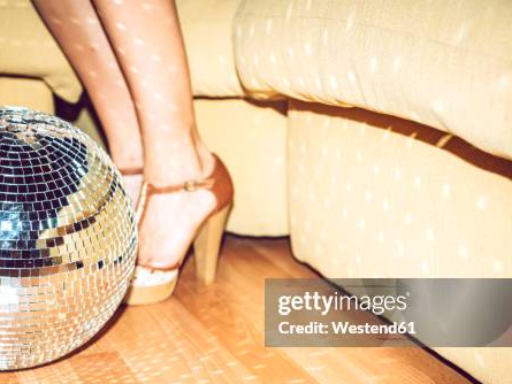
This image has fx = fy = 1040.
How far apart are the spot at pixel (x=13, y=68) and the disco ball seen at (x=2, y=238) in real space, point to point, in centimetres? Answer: Best guess: 43.7 cm.
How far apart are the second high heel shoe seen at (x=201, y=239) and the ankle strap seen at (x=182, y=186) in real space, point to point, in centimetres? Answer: Best guess: 9.7 cm.
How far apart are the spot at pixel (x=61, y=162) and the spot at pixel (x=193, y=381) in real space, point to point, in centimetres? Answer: Best guess: 30.0 cm.
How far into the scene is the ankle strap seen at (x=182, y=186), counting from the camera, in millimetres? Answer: Depth: 1326 mm.
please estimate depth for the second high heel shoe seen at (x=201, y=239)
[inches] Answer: Maybe 54.7 in.
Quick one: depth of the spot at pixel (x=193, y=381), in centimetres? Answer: Close to 118.2 cm.
